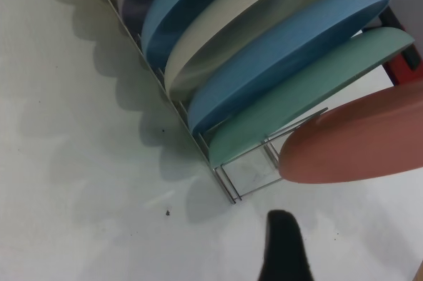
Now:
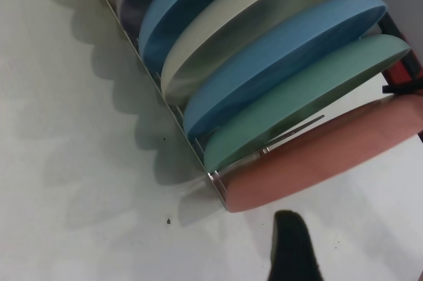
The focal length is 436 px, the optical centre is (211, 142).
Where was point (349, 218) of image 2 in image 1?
[350, 210]
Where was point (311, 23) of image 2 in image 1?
[314, 20]
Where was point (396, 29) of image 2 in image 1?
[396, 20]
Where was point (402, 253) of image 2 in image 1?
[402, 244]
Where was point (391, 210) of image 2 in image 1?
[391, 201]
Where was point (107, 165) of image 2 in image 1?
[111, 160]
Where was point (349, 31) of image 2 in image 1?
[351, 26]
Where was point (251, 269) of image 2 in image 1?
[253, 261]
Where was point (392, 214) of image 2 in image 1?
[392, 206]
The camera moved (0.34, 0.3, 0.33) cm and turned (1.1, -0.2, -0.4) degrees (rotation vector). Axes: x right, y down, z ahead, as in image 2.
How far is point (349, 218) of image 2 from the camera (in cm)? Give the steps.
Match in image 1: (350, 210)
Lens distortion: small
Corrected for the turn = (350, 210) rotated by (-1.1, 0.2, 0.4) degrees = (352, 220)
Parallax in x = 352 − 349 = 3 px, too small to triangulate
Depth ≈ 54.8 cm
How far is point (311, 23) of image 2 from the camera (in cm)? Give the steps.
Match in image 1: (314, 20)
Lens distortion: small
Corrected for the turn = (314, 20) rotated by (-1.1, 0.2, 0.4) degrees = (316, 30)
Parallax in y = 30 − 23 = 7 px, too small to triangulate
Depth ≈ 28.8 cm
